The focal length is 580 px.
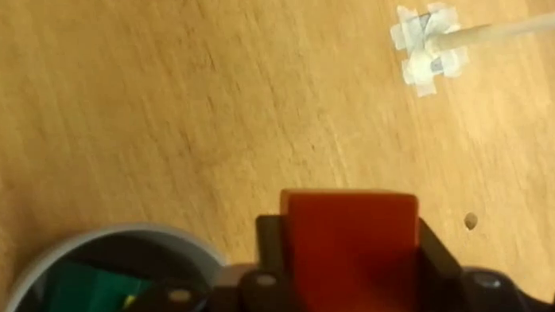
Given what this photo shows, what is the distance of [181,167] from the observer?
9.94 inches

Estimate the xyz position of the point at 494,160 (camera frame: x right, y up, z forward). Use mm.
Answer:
(123, -3, 344)

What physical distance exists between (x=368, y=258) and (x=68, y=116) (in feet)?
0.46

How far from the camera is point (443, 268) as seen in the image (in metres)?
0.14

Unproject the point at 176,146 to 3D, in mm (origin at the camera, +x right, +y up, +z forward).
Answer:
(-44, 4, 252)

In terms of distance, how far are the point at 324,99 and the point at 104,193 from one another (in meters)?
0.12

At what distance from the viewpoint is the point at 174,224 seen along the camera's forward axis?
0.25m

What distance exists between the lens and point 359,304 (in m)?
0.15

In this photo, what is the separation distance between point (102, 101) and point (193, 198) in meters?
0.06

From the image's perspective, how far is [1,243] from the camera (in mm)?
215

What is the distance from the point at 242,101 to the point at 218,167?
1.29 inches

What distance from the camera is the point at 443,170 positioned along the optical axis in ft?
1.06

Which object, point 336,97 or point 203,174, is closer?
point 203,174

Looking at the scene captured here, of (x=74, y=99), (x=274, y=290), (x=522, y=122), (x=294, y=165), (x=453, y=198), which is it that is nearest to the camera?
(x=274, y=290)

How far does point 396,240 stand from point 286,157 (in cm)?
12.8

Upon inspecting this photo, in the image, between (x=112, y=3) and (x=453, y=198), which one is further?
(x=453, y=198)

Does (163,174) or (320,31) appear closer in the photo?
(163,174)

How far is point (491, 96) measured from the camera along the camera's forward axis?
0.34 metres

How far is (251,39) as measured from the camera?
0.27 m

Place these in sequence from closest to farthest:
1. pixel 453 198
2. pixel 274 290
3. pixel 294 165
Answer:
1. pixel 274 290
2. pixel 294 165
3. pixel 453 198

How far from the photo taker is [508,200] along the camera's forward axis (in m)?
0.35

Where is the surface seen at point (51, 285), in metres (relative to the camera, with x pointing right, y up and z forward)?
(-0.083, -0.047, 0.207)

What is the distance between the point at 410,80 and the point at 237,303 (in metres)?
0.22
